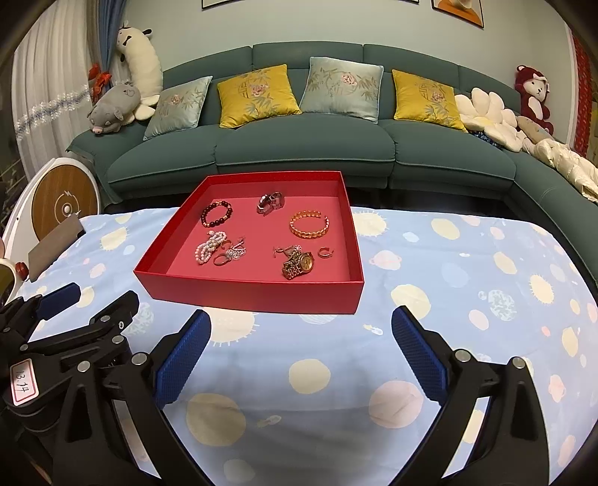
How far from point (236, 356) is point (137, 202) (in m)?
1.320

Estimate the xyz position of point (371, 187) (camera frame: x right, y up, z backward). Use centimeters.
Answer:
(30.7, 23.4, -92.9)

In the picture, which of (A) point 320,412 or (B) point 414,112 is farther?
(B) point 414,112

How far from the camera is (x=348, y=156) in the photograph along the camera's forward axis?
786mm

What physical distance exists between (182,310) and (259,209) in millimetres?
199

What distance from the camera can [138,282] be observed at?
0.850ft

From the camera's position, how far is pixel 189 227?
329 millimetres

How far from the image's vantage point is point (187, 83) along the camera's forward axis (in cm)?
105.6

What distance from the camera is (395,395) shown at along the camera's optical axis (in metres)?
0.150

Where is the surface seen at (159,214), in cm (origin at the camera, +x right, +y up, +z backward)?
(-26.9, 5.5, -38.3)

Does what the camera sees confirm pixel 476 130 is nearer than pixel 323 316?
No

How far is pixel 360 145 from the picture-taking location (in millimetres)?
781

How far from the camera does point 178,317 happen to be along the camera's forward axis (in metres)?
0.220

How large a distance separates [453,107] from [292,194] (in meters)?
1.222

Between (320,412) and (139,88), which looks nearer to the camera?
(320,412)

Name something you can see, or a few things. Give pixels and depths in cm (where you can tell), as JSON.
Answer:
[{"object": "shallow red tray", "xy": [254, 295], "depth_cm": 20.7}, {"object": "pearl bracelet", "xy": [209, 247]}, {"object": "gold bangle", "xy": [309, 224]}, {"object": "gold watch", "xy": [299, 264], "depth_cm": 25.7}, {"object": "dark bead bracelet", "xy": [217, 213]}, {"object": "green sofa", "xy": [299, 150], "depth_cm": 79.6}]

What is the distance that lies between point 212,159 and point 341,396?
91.1cm

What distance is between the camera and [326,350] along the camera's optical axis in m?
0.192
